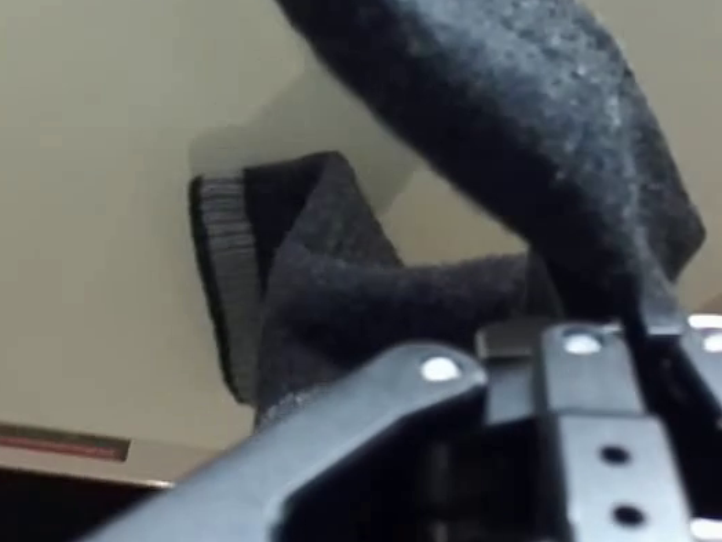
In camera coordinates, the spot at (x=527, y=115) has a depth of 13.4 cm.
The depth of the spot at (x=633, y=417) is 10.6 cm.
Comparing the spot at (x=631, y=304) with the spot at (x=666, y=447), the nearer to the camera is the spot at (x=666, y=447).
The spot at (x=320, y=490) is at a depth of 10.1 cm.
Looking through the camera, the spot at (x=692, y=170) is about 33.5 cm away.
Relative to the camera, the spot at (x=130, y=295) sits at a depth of 31.0 cm.
